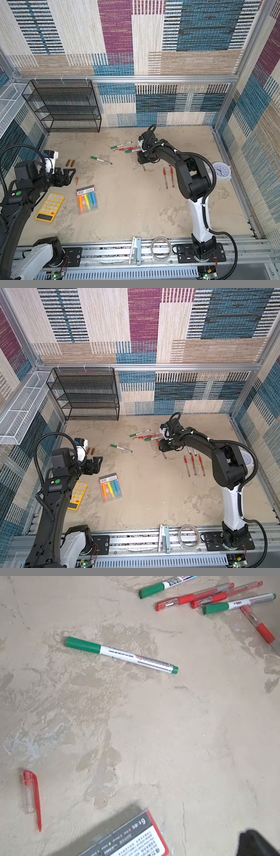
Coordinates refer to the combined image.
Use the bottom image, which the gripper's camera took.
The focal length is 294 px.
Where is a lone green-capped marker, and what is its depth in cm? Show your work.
Position in the image: (122, 655)
Opposite edges: (65, 640), (178, 670)
Size in pixels = √((178 - 65)² + (670 - 640)²) = 117 px
Real size ≈ 14.1 cm
Distance = focal length · real size / size in pixels = 294 · 14.1 / 117 = 35.4 cm
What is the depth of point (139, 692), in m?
0.350
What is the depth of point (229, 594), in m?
0.457
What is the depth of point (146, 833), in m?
0.266
